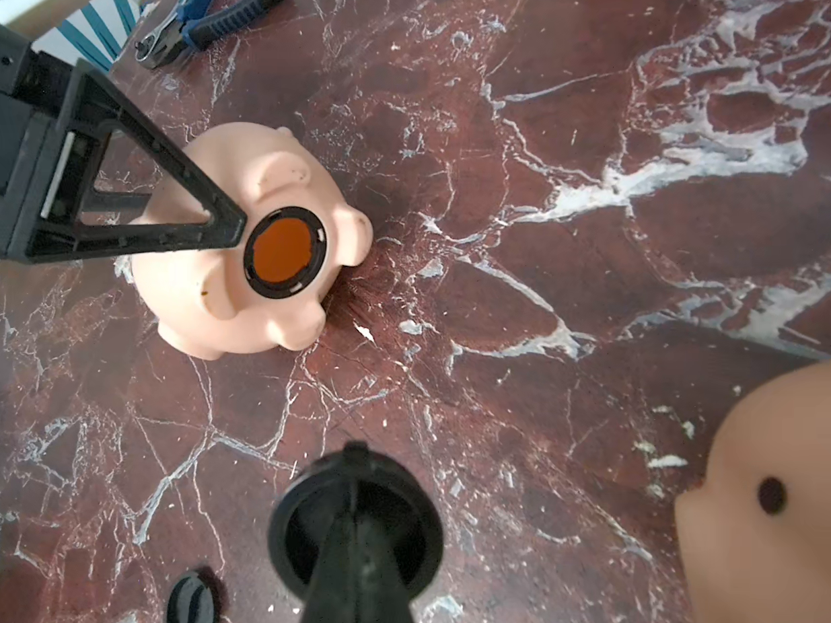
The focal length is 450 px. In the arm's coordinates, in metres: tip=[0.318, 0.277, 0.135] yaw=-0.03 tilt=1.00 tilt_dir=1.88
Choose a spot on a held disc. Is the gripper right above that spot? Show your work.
Held disc: pixel (302, 533)
Where the gripper would land: (486, 525)
Offset right in the picture ≈ -0.009 m
Offset up in the picture ≈ 0.001 m
Picture right, in the arm's axes = (cos(yaw), sin(yaw)) = (cos(-0.03), sin(-0.03)) = (1.000, -0.030)
Picture up, in the arm's axes = (-sin(yaw), cos(yaw)) = (0.030, 1.000)
Move = offset right × picture right + offset up × picture up = -0.009 × (1.000, -0.030) + 0.001 × (0.030, 1.000) = (-0.009, 0.001) m
New position = tip + move = (0.318, 0.277) + (-0.009, 0.001) = (0.309, 0.278) m
Distance to move = √((-0.009)² + 0.001²) = 0.009 m
Lined up (within 0.02 m)? 0.009 < 0.02, so yes
